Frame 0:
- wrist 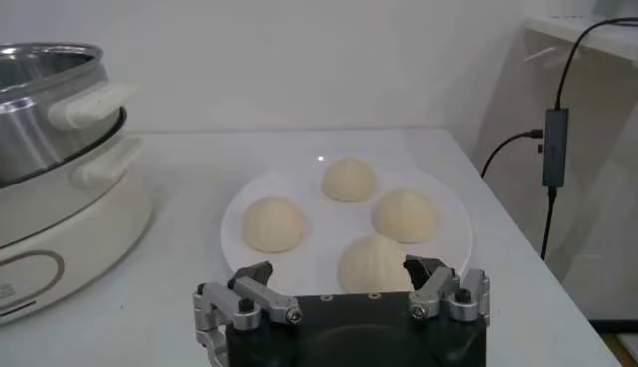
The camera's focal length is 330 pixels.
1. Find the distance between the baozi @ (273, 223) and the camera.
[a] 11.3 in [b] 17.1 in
[b] 17.1 in
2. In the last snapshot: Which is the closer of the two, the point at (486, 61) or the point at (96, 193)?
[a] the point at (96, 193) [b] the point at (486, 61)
[a] the point at (96, 193)
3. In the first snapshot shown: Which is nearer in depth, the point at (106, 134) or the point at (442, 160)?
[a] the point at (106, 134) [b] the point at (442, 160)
[a] the point at (106, 134)
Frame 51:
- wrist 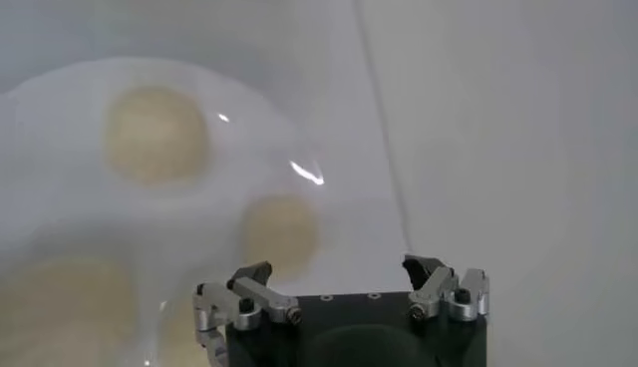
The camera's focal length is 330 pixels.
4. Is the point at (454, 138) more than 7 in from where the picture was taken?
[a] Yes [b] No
[a] Yes
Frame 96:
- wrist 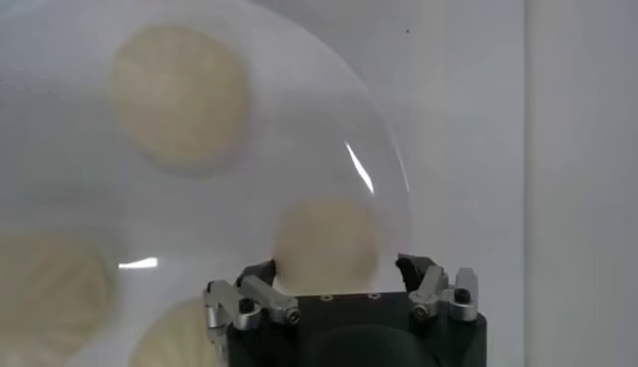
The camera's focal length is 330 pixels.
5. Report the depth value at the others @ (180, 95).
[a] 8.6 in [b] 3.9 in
[a] 8.6 in
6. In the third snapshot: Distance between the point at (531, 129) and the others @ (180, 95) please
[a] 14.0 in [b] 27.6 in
[a] 14.0 in
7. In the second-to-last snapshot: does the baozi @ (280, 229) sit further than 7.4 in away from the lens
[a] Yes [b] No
[a] Yes
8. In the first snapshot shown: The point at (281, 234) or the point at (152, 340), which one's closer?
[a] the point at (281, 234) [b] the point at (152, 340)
[b] the point at (152, 340)
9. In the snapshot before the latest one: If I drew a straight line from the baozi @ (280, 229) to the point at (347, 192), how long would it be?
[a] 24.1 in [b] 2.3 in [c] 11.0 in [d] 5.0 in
[d] 5.0 in
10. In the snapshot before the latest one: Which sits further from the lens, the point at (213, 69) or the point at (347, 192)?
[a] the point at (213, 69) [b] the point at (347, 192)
[b] the point at (347, 192)
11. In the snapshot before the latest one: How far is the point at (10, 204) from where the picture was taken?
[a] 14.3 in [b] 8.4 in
[b] 8.4 in
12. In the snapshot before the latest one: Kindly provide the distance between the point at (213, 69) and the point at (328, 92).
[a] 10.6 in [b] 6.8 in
[b] 6.8 in
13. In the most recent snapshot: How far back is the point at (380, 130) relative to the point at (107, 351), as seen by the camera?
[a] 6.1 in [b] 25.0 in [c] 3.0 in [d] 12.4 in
[c] 3.0 in
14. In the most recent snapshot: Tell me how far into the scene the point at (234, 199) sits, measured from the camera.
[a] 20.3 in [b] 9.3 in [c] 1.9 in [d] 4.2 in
[b] 9.3 in
